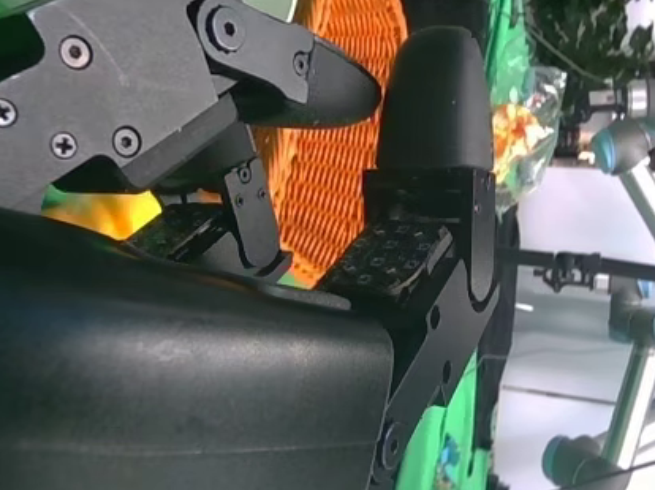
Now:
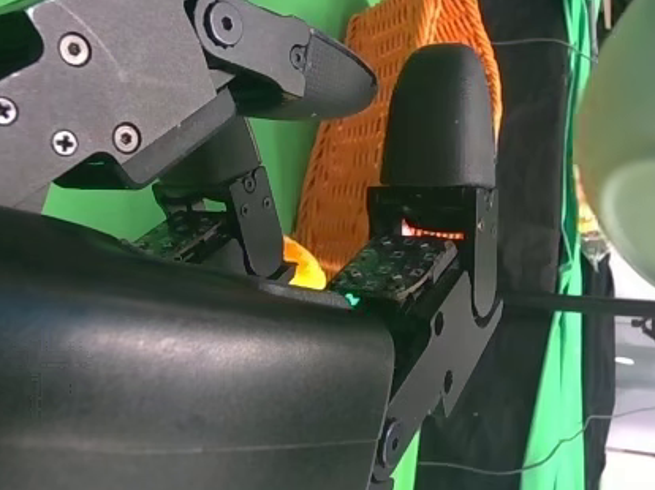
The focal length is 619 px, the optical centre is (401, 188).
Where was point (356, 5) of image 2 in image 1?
out of view
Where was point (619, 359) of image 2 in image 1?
[519, 305]
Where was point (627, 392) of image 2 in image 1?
[524, 336]
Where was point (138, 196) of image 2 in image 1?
hidden
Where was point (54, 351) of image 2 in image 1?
on the gripper
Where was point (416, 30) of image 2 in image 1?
out of view
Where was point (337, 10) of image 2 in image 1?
out of view
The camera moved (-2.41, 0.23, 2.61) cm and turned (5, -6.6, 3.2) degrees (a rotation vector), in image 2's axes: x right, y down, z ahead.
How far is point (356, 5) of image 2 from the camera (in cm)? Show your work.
Match in image 1: out of view, so can't triangulate
Estimated depth ≈ 49.4 cm
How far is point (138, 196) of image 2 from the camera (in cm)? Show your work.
Match in image 1: hidden, so can't triangulate
Estimated depth ≈ 28.2 cm
